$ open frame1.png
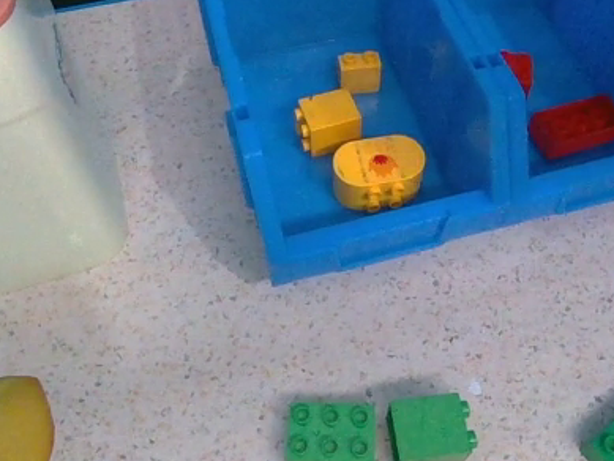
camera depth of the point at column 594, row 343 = 37.9 cm.
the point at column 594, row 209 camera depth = 42.8 cm.
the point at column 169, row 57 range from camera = 52.5 cm.
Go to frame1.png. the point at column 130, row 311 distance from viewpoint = 40.6 cm.
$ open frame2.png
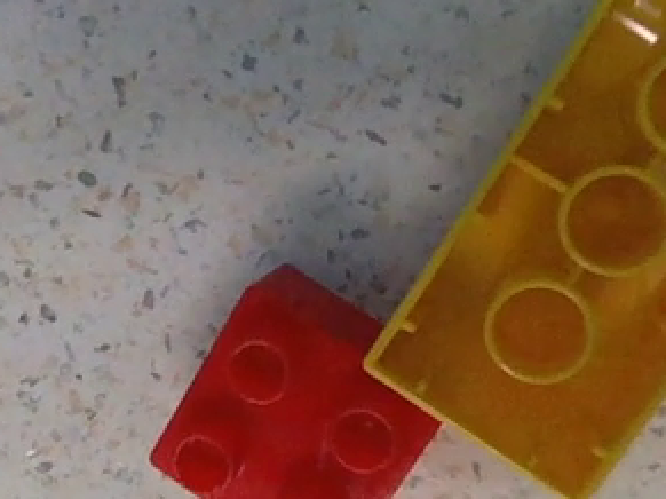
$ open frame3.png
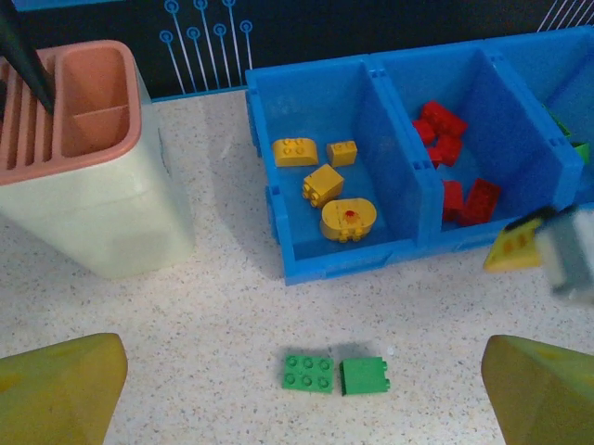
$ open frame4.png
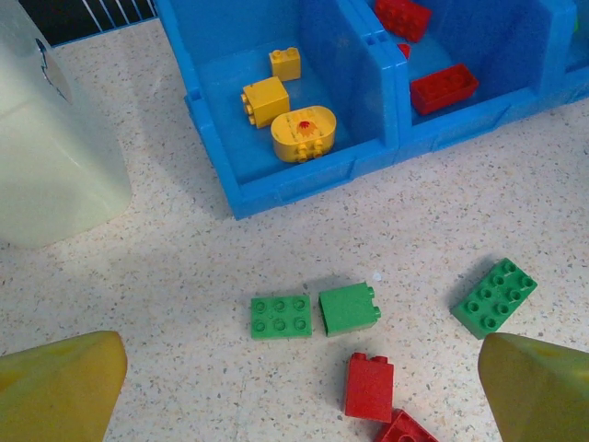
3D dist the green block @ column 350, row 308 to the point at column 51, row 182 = 24.9 cm.
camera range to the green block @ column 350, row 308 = 27.5 cm.
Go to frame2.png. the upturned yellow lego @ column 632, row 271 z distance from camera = 10.8 cm.
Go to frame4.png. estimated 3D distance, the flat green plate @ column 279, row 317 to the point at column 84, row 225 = 20.5 cm.
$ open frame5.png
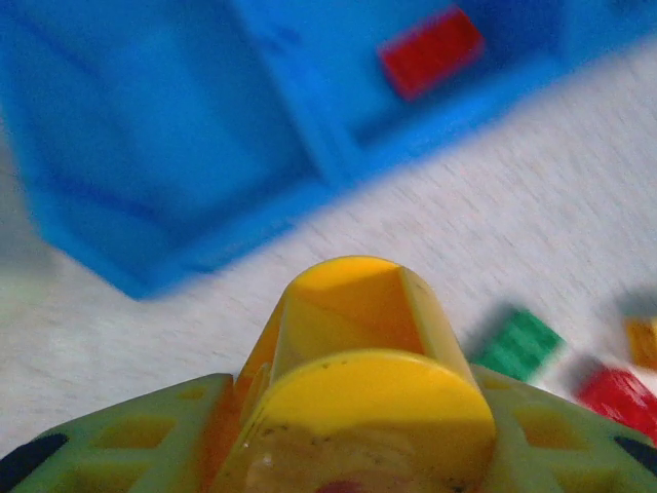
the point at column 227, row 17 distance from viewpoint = 32.5 cm.
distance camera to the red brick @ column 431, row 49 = 27.4 cm.
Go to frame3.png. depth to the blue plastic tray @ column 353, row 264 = 37.5 cm.
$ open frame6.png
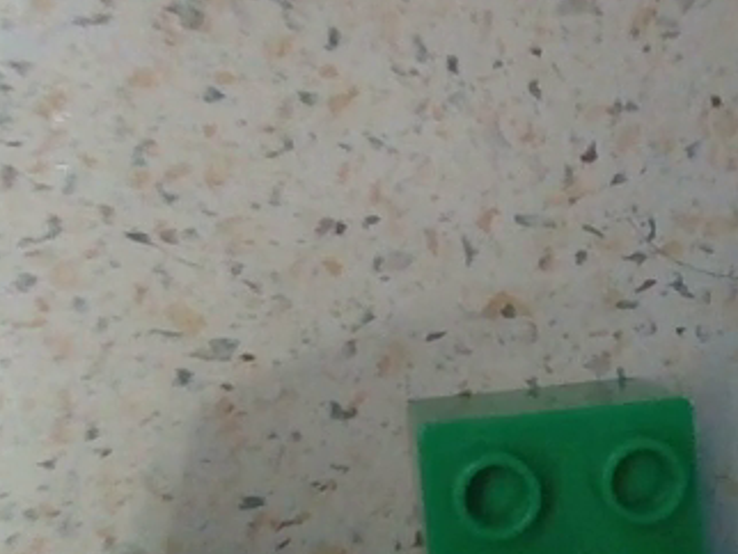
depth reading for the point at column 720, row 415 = 11.9 cm.
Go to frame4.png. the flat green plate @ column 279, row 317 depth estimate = 28.6 cm.
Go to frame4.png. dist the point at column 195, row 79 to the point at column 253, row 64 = 16.7 cm.
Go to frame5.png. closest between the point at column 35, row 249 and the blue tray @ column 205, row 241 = The blue tray @ column 205, row 241.
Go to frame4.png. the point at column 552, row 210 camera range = 33.4 cm.
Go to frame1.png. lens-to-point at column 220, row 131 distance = 48.0 cm.
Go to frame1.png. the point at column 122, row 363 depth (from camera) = 38.8 cm.
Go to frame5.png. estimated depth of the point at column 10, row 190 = 32.0 cm.
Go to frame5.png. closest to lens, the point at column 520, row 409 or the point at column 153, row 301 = The point at column 520, row 409.
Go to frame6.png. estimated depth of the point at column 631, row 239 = 11.9 cm.
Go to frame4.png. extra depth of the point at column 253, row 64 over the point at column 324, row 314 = 14.5 cm.
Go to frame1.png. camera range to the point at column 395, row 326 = 39.2 cm.
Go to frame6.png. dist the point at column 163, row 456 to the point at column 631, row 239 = 6.8 cm.
